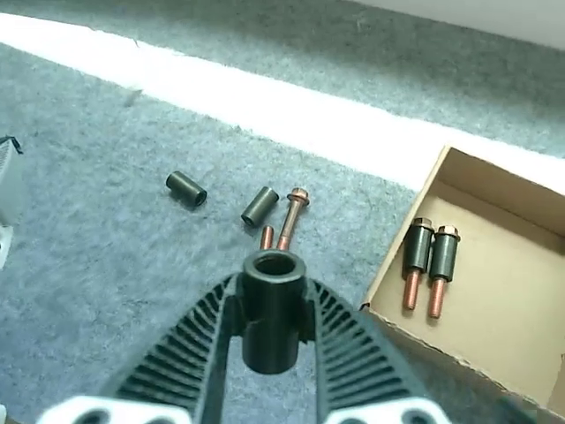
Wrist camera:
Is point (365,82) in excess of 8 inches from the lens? Yep.
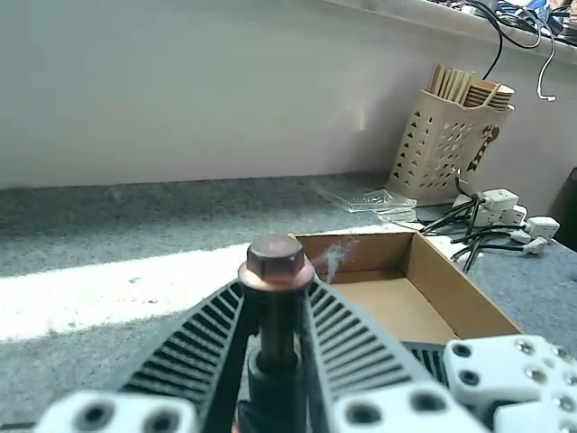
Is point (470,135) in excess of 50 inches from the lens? Nope.
